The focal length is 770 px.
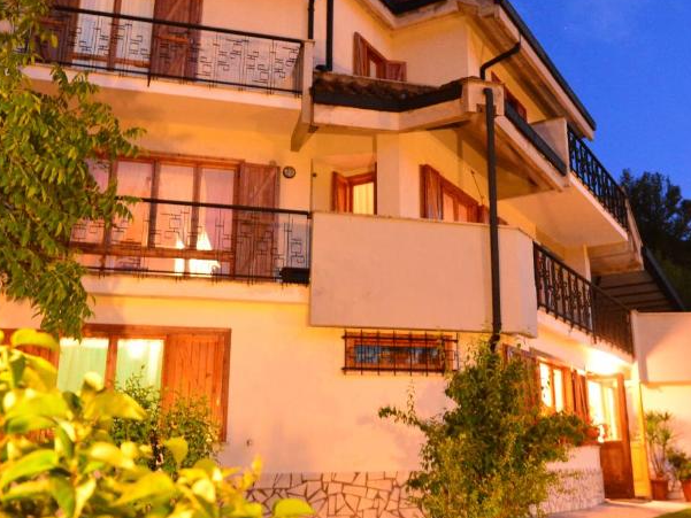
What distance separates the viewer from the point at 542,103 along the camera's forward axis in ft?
63.0

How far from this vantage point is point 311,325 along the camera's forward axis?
12.1 metres

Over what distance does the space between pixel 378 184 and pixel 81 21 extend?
5.71 m

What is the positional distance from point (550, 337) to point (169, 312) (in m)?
7.38

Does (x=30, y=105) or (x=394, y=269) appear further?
(x=394, y=269)

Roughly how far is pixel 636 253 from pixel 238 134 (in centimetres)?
1184

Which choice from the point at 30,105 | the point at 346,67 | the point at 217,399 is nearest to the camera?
the point at 30,105

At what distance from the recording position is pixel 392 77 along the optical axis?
16125 millimetres

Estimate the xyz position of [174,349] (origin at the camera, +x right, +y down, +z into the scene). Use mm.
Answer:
(-2563, 1365, 12106)

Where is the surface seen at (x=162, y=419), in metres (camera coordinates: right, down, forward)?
(-1.95, 1.73, 8.70)

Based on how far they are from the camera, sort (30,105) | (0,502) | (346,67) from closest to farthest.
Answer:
(0,502) → (30,105) → (346,67)

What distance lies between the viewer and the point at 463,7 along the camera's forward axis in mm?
15220

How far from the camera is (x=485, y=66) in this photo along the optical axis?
1597 cm

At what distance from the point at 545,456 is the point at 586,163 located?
39.0 feet

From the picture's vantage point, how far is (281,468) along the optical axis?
1187 centimetres

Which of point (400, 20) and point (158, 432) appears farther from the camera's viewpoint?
point (400, 20)

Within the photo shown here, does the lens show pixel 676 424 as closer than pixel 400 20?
No

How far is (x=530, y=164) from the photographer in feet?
48.5

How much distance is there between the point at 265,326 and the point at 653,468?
38.5 feet

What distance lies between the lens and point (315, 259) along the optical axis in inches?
476

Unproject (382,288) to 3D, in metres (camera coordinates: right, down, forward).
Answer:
(0.59, 0.47, 12.23)

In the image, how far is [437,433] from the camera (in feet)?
23.4

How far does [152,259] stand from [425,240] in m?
4.44
